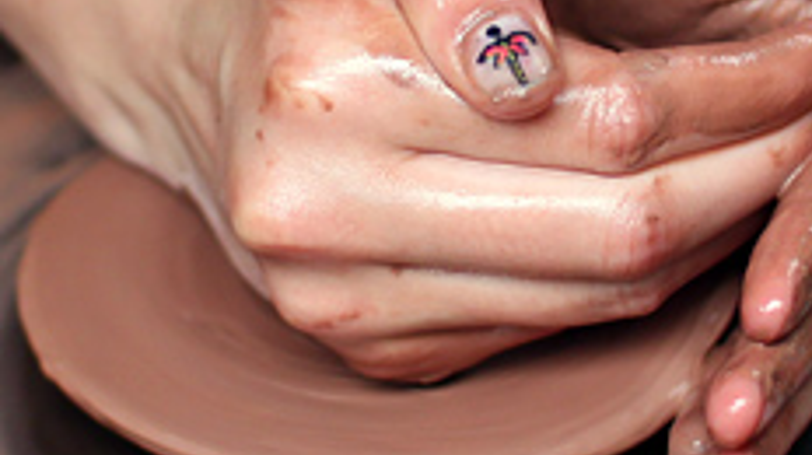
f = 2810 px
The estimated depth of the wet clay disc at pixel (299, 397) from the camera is 20.7 inches.
